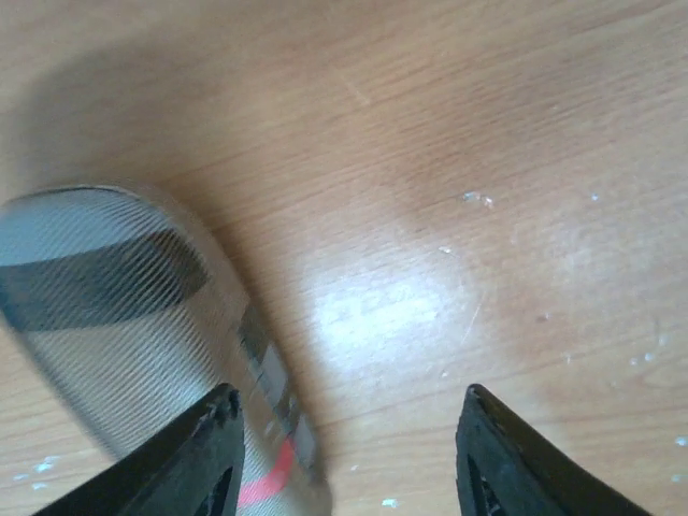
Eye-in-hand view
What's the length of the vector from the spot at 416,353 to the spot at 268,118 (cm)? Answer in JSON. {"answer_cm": 8.7}
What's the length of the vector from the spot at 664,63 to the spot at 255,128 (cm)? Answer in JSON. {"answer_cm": 9.5}
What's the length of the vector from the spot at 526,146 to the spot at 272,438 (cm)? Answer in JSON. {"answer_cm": 10.5}
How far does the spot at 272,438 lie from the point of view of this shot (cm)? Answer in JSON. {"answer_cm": 12.2}
